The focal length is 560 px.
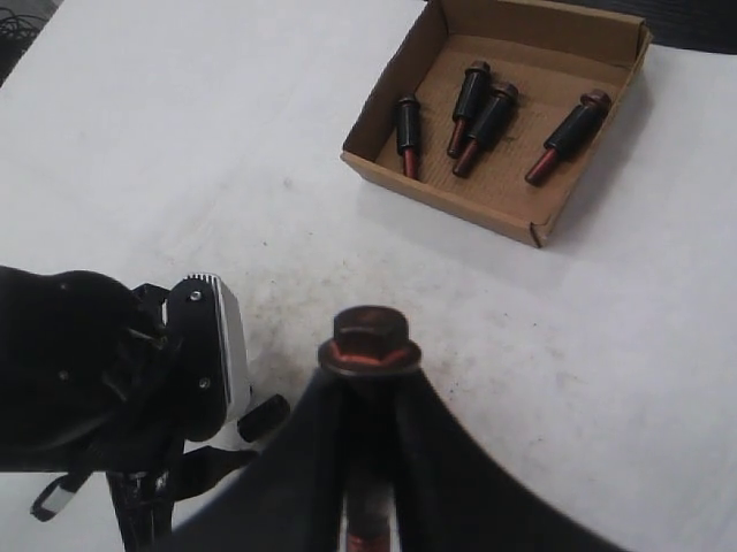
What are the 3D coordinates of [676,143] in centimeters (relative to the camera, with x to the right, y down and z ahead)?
(19.4, -6.8, 36.0)

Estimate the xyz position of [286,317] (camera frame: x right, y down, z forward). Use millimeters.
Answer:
(-62, 51, 424)

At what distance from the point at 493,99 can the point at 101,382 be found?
0.307m

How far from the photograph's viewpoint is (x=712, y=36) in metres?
0.373

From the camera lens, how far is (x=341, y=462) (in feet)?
0.316

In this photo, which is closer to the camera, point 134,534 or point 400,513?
point 400,513

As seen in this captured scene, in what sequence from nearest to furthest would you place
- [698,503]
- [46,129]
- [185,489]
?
[698,503] < [185,489] < [46,129]

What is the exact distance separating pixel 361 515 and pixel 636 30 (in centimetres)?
34.8

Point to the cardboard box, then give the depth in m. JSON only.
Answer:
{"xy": [451, 196], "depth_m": 0.363}

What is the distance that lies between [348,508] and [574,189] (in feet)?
0.979

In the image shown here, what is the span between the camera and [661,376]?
0.316m

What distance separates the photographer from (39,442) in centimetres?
22.5

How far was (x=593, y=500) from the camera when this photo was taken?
30.7cm

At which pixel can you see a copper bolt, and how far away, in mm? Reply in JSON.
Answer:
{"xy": [371, 343], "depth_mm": 105}

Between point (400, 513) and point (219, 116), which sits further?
point (219, 116)

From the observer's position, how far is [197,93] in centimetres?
55.5

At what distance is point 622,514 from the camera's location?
0.984 ft

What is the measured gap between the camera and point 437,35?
0.449 m

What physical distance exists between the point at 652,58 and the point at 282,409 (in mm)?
347
